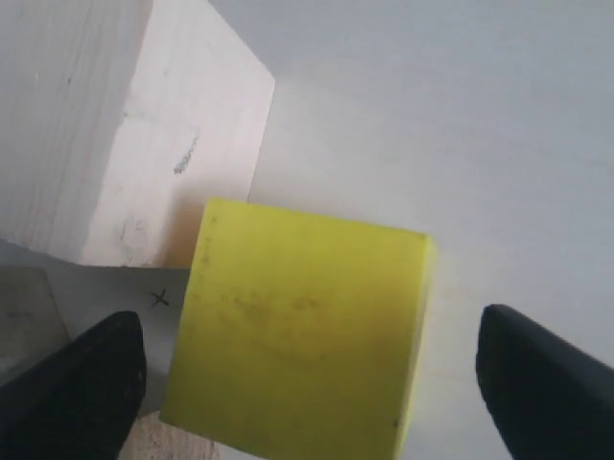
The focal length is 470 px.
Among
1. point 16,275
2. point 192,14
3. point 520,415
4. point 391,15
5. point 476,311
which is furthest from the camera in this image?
point 16,275

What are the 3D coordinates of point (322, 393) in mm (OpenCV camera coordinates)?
(4, 42, 109)

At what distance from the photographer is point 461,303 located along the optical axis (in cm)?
15.8

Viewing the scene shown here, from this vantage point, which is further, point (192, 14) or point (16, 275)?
point (16, 275)

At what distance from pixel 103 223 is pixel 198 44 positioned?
0.059m

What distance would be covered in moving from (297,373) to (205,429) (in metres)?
0.028

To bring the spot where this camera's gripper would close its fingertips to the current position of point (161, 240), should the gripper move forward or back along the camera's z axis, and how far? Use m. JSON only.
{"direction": "forward", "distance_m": 0.018}

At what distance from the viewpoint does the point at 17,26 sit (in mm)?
129

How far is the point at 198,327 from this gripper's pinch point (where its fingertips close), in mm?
29

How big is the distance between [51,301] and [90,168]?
0.121 metres

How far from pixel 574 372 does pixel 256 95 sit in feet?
0.442

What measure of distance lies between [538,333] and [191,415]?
0.083 metres

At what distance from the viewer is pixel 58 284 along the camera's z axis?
0.692 ft

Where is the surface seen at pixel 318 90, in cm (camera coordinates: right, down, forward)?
(0.5, -4.7, 18.4)

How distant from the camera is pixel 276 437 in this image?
111mm

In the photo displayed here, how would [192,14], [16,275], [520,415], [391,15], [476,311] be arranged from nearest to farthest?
1. [520,415]
2. [192,14]
3. [476,311]
4. [391,15]
5. [16,275]

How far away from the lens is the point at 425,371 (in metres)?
0.159

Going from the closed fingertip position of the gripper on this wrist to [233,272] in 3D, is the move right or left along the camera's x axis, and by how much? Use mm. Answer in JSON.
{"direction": "left", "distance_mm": 20}

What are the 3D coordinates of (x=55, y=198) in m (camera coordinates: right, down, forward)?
(-0.061, -0.003, 0.117)

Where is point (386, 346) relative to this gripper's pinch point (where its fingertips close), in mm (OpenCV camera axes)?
(17, -3, -13)

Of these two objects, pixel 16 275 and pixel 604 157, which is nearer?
pixel 604 157

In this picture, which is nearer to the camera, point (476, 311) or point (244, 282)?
point (244, 282)

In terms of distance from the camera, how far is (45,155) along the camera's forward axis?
0.120 m

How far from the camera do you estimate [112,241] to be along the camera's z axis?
120 mm

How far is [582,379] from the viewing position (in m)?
0.084

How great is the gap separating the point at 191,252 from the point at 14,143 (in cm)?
5.8

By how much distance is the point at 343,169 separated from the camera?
17.7 centimetres
